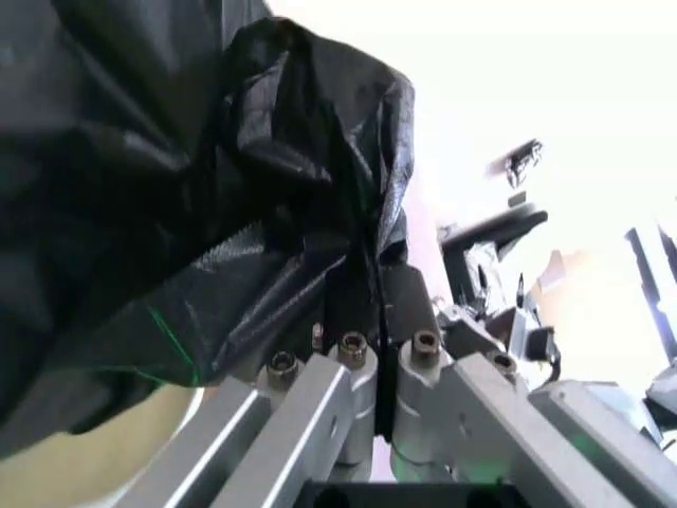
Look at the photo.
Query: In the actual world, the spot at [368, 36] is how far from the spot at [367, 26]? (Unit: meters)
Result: distance from the spot at [368, 36] to the spot at [367, 26] is roughly 0.019 meters
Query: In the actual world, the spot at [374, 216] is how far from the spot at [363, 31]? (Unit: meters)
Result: distance from the spot at [374, 216] to the spot at [363, 31] is roughly 0.619 meters
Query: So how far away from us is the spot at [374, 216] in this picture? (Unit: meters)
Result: The camera sees the spot at [374, 216] at a depth of 0.126 meters.
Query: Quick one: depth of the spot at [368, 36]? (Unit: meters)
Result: From the lens, the spot at [368, 36] is about 0.669 meters away.
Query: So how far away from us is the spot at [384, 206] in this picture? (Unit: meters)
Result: The range from the camera to the spot at [384, 206] is 0.125 meters.
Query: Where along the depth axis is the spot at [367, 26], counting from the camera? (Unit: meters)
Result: From the lens, the spot at [367, 26] is about 0.652 meters away.
